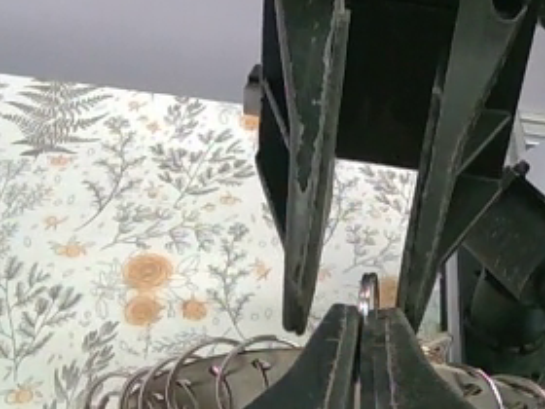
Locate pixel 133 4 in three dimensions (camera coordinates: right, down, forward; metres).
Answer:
(-0.140, -0.204, 0.808)

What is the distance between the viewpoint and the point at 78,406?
54.1 cm

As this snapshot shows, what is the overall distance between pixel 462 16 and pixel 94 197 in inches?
22.18

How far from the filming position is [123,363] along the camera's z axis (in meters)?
0.568

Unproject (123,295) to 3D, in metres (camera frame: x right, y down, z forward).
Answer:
(-0.115, 0.072, 0.615)

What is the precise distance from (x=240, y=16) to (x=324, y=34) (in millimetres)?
645

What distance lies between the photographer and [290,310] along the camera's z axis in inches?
6.46

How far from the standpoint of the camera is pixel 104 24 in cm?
82.8

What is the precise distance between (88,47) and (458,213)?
2.338 ft

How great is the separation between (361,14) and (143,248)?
19.10 inches

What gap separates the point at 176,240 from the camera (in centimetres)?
66.1

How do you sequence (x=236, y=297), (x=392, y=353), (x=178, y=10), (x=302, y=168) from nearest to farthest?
1. (x=392, y=353)
2. (x=302, y=168)
3. (x=236, y=297)
4. (x=178, y=10)

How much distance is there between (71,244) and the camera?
653 millimetres

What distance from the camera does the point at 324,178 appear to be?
0.564 ft

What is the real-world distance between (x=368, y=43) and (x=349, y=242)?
47.5 cm

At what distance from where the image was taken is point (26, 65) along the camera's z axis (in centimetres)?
87.6

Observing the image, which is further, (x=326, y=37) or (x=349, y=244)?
(x=349, y=244)

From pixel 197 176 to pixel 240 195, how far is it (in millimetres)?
47

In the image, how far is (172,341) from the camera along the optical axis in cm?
58.4

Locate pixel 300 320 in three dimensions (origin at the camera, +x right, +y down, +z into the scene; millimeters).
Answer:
(6, 25, 165)

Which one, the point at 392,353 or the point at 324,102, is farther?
the point at 324,102

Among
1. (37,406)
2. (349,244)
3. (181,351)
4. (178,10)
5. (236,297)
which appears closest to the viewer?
(37,406)

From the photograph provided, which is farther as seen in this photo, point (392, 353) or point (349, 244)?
point (349, 244)
